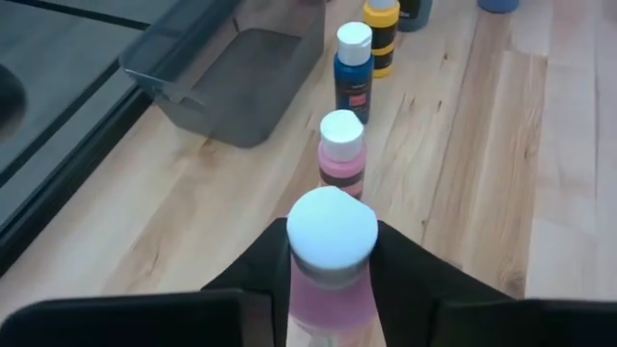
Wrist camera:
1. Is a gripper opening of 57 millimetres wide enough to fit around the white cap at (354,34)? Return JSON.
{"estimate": true}
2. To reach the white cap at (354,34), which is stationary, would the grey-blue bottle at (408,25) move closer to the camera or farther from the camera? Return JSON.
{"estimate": "closer"}
